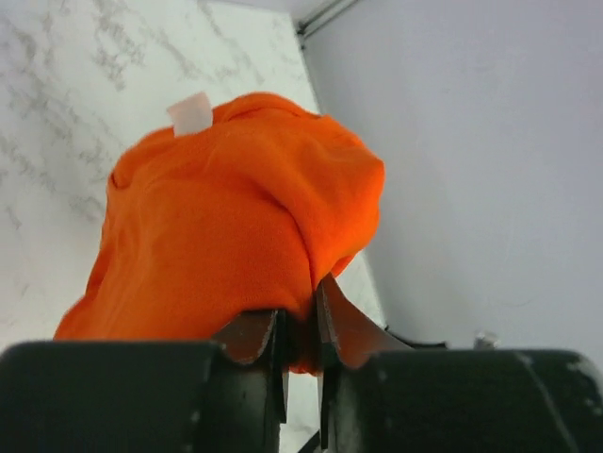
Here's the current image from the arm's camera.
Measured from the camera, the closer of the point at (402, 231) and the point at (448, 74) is the point at (448, 74).
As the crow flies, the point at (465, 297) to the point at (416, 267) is 0.11 m.
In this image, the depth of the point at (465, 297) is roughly 0.71 m.
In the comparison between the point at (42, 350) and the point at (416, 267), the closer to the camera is the point at (42, 350).
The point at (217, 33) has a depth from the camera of 0.57 m.
